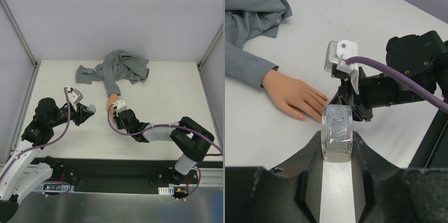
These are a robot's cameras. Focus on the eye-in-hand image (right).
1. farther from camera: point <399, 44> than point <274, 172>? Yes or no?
Yes
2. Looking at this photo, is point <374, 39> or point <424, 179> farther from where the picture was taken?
That's point <374, 39>.
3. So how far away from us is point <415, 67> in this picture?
Roughly 0.207 metres from the viewpoint.
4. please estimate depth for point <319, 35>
Point <319, 35> sits about 0.551 metres away.
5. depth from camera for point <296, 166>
0.081 metres or so.
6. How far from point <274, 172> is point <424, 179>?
Just about 0.055 metres.
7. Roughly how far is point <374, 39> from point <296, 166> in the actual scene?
approx 0.561 metres
